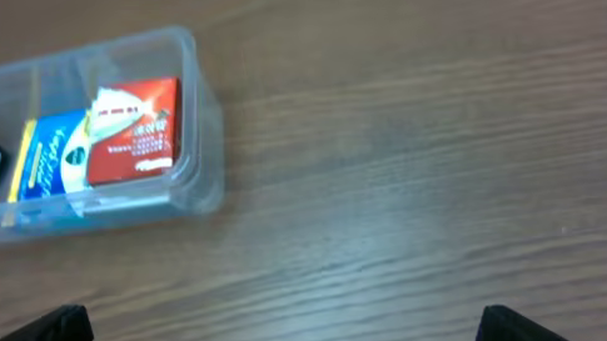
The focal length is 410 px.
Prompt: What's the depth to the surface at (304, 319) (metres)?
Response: 0.310 m.

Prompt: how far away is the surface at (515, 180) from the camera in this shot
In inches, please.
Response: 12.8 in.

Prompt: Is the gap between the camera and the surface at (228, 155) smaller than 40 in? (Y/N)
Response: Y.

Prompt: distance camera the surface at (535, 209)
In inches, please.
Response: 12.4 in.

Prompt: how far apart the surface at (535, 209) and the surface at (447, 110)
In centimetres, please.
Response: 10.5 cm.

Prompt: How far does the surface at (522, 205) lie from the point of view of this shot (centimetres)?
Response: 31.6 cm.

